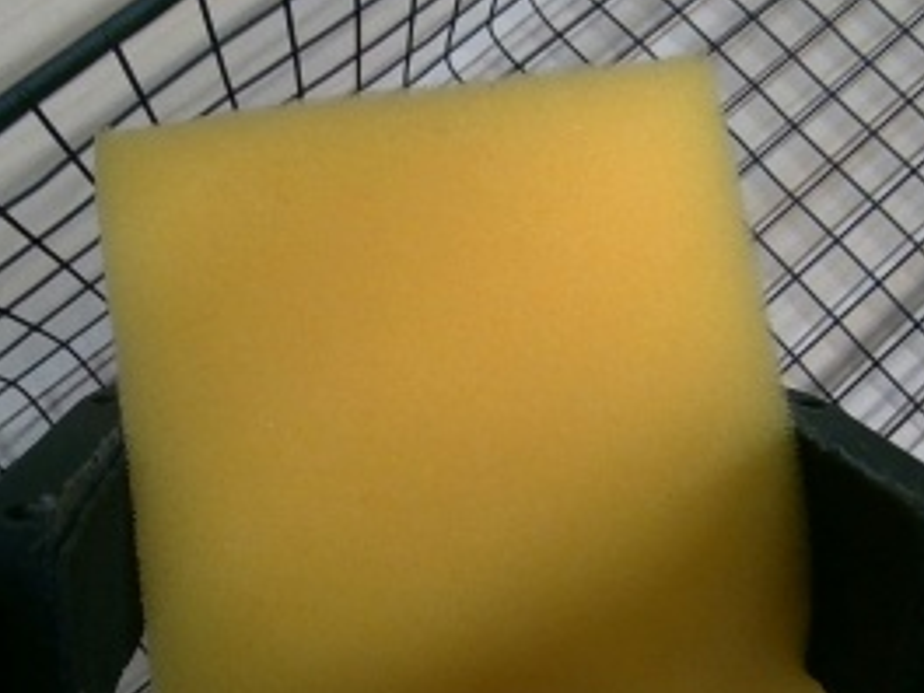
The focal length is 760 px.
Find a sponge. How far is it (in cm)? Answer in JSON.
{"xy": [432, 439], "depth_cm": 7.7}
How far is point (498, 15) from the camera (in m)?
0.178
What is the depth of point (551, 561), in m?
0.077
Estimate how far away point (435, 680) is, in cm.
7.5
